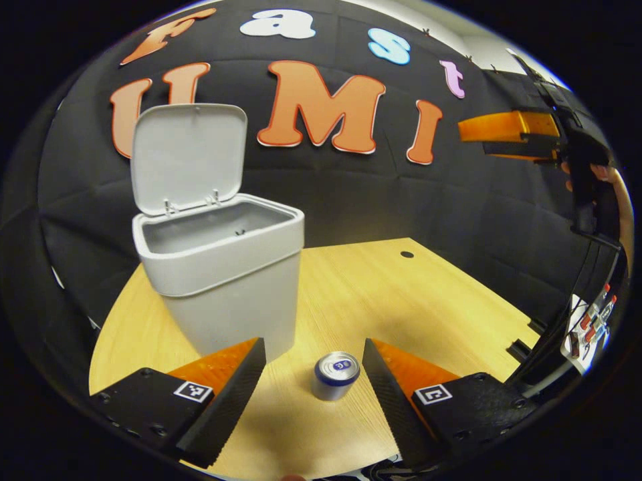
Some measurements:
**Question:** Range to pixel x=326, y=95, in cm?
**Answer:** 47.1cm

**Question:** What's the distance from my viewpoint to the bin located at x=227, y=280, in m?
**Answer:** 0.206m

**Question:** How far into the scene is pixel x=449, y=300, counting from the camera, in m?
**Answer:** 0.519m

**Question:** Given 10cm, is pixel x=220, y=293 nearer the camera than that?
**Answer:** no

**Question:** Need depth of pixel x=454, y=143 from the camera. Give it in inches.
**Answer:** 27.7in

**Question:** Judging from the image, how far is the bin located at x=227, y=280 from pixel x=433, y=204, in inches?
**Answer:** 37.1in

